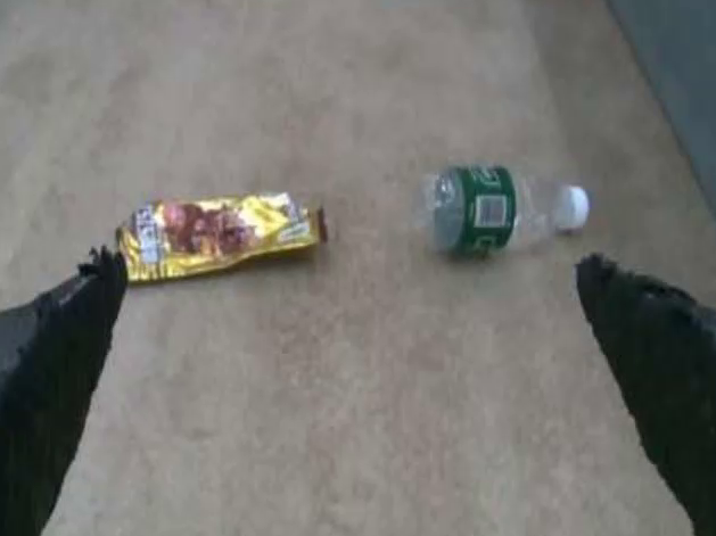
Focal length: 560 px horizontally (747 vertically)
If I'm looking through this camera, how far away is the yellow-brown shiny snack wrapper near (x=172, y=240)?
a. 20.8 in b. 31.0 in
a
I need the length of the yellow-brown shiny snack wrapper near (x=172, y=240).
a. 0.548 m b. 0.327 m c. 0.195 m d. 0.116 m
c
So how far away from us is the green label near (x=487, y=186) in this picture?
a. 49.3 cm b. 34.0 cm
a
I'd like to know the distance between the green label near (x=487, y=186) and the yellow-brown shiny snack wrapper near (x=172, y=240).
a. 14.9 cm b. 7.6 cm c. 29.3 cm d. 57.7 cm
c
